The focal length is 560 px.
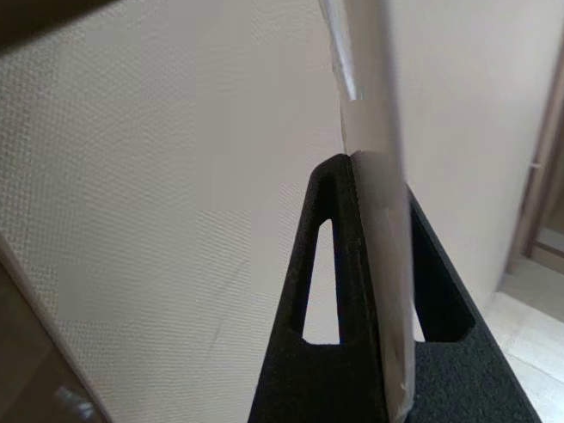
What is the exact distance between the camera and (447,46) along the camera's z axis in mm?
521

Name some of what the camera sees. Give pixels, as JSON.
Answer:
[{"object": "sign", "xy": [379, 259]}]

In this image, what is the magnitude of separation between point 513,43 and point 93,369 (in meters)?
0.631

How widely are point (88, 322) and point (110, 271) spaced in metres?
0.026

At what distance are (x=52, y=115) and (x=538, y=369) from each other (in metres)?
1.127

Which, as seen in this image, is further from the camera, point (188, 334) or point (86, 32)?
point (188, 334)

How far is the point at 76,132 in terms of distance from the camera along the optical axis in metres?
0.224

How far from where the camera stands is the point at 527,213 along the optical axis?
3.578 ft

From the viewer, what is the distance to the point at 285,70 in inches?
12.57

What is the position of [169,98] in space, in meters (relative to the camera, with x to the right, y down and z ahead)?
(-0.051, -0.052, 0.257)

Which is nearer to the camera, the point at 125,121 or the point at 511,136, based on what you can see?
the point at 125,121

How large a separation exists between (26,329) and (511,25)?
2.063 ft

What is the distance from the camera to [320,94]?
35.6 cm

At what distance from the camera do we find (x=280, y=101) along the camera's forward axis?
325mm

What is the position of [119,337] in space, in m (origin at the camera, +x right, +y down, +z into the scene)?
(-0.081, 0.063, 0.285)

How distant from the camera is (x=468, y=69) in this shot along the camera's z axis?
23.15 inches

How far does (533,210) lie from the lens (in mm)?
1113

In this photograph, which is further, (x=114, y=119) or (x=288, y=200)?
(x=288, y=200)
